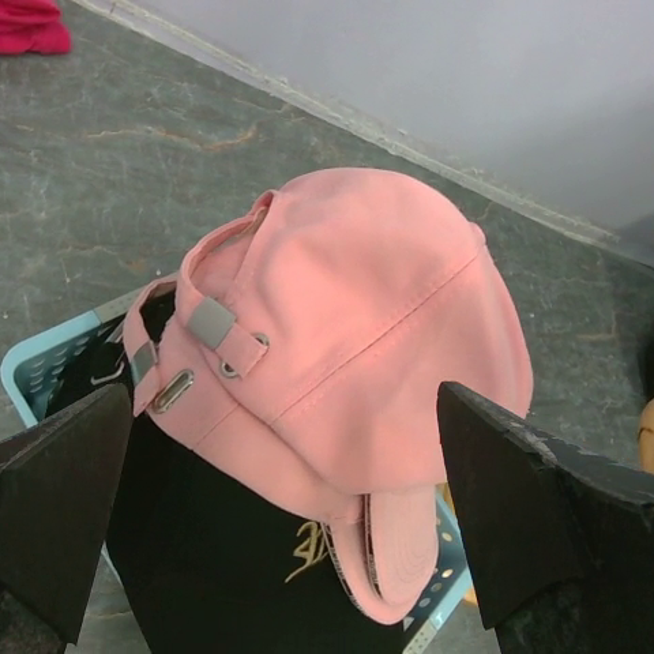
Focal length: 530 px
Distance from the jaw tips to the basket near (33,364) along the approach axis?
10 centimeters
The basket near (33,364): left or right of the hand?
Left
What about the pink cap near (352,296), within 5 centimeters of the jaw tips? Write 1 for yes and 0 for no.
0
